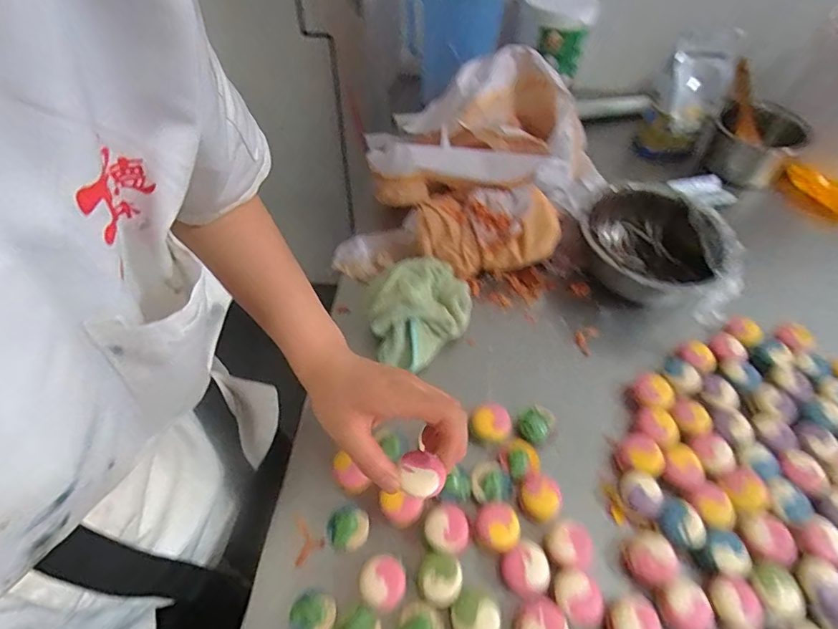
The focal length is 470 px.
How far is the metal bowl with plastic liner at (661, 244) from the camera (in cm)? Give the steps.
Endpoints: (585, 252), (743, 252)
Real size ≈ 20.0 cm
Size in the image = 743 - 585 = 158 px
Depth = focal length * real size / size in the image = 470 * 20.0 / 158 = 59.5 cm
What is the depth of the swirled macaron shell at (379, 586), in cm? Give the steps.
Endpoints: (382, 553), (382, 612)
Real size ≈ 4.7 cm
Size in the image = 612 - 553 = 59 px
Depth = focal length * real size / size in the image = 470 * 4.7 / 59 = 37.4 cm
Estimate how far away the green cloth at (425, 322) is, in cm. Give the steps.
Endpoints: (417, 257), (417, 373)
Real size ≈ 13.2 cm
Size in the image = 373 - 257 = 116 px
Depth = focal length * real size / size in the image = 470 * 13.2 / 116 = 53.5 cm
